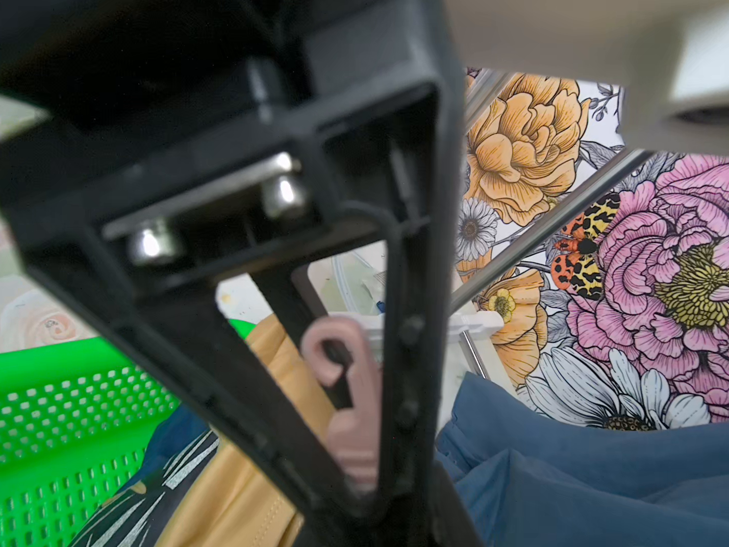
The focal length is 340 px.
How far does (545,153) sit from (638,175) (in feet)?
0.50

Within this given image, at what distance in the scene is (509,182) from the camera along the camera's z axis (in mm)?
645

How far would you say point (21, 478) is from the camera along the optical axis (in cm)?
23.2

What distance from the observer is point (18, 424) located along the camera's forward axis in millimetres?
211

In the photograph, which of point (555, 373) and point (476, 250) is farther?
point (476, 250)

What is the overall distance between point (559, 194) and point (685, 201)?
169mm

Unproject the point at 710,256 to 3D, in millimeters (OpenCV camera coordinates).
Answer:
(443, -20, 411)

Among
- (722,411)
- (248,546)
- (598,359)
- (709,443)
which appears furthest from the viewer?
(598,359)

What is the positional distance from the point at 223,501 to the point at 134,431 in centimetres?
13.5

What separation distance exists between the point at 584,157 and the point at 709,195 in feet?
0.56

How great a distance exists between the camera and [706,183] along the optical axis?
0.42 metres

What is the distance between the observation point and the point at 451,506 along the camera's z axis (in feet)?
0.24

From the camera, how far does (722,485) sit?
0.773ft

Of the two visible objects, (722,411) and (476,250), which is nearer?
(722,411)

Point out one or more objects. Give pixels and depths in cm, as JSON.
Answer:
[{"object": "navy shirt", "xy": [126, 503], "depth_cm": 21.3}]

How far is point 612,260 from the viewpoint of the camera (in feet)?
1.64

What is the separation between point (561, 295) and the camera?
1.829 ft

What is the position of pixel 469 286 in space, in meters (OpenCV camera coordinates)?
(0.138, 0.016, 0.440)
